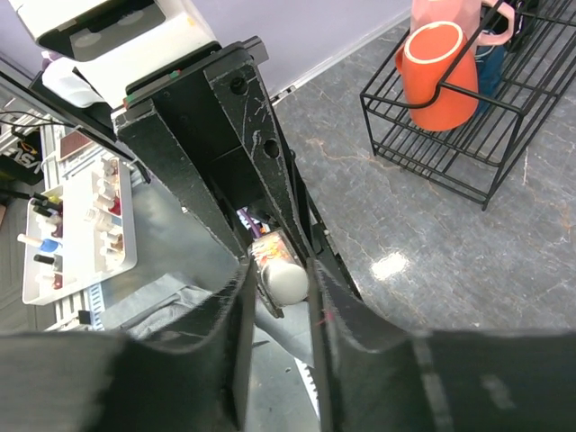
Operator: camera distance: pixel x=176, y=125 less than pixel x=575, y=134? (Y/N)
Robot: Y.
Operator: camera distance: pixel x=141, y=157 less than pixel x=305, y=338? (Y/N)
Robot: Y.
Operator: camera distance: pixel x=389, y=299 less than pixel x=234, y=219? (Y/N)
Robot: N.
